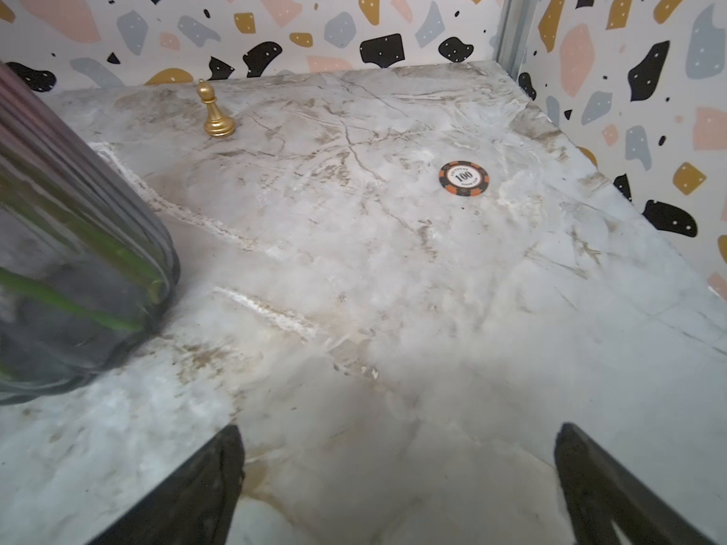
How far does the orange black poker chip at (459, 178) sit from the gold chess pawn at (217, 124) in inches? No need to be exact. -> Approx. 8 in.
